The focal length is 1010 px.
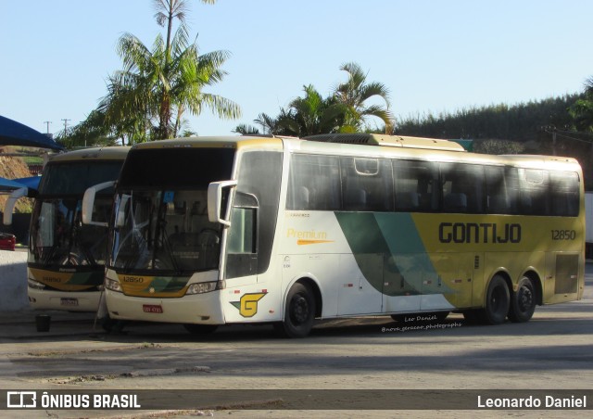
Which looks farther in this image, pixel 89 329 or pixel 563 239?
pixel 563 239

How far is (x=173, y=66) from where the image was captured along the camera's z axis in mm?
27438

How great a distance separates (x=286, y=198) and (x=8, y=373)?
656 cm

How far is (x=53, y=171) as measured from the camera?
2008cm

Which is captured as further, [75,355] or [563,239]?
[563,239]

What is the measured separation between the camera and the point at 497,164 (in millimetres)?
22438

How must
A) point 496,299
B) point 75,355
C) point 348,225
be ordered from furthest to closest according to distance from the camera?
1. point 496,299
2. point 348,225
3. point 75,355

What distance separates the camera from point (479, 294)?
21.8 meters

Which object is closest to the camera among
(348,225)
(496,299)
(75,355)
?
(75,355)

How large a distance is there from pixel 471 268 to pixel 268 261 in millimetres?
6313

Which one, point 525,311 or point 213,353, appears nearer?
point 213,353

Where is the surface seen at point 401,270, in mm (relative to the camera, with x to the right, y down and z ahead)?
(2072, 1196, 19875)

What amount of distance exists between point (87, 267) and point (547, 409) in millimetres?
10686

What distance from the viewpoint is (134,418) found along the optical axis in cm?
918

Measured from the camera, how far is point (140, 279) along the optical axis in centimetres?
1655

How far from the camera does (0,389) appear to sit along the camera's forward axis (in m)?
10.7

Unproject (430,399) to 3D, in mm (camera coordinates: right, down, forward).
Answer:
(1479, 2092, 11141)

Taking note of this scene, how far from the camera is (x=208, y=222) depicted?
16.3 metres

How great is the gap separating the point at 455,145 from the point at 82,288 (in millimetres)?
8739

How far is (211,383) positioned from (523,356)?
5.93 m

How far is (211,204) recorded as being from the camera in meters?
15.2

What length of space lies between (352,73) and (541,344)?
1704cm

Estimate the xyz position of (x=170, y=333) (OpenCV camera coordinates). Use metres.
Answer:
(-2.35, 2.32, 18.92)
